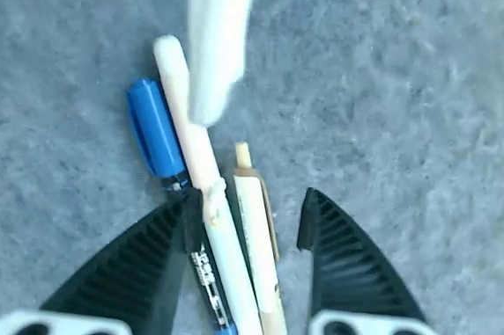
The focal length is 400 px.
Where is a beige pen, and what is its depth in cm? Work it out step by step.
Pixel: (255, 221)
Edges: (246, 241), (271, 237)
Size in the image = √((271 - 246)² + (241 - 237)²) = 25 px
Actual size ≈ 1.1 cm
Distance from the camera = focal length · actual size / size in the image = 400 · 1.1 / 25 = 17.6 cm
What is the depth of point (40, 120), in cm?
16.2
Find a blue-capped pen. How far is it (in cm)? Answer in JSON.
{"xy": [154, 127], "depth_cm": 15.8}
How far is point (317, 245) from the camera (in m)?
0.10
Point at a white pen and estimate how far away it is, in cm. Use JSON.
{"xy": [191, 133], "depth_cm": 16.1}
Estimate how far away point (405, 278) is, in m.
0.19
